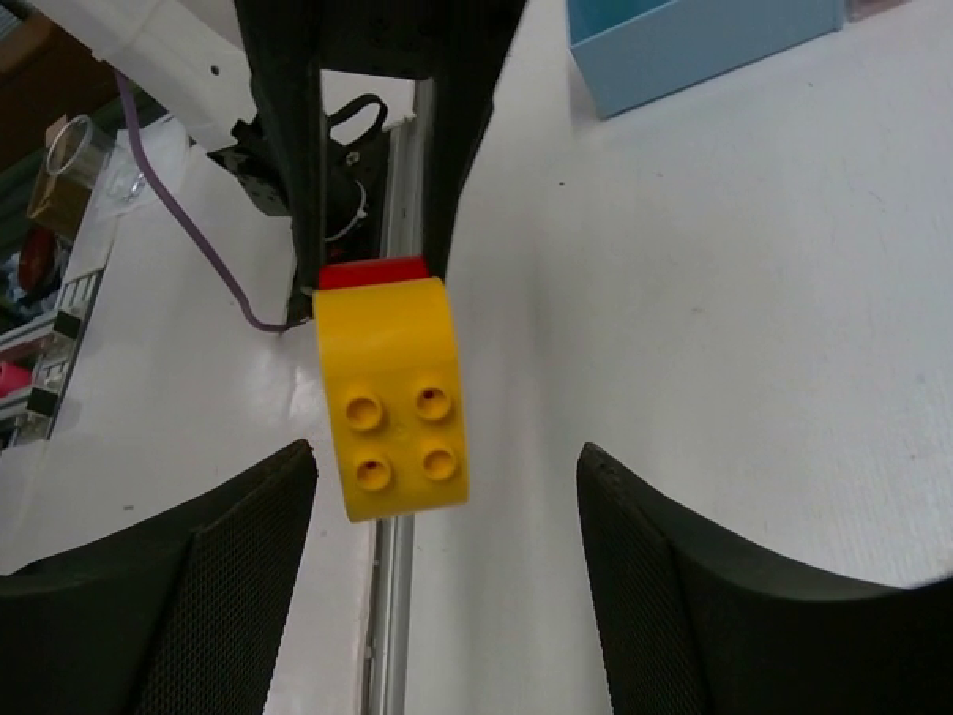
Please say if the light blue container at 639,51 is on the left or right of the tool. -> right
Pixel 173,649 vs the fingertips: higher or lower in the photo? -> lower
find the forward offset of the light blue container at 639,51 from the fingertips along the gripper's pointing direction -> about 364 mm
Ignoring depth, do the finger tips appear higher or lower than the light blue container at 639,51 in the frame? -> lower
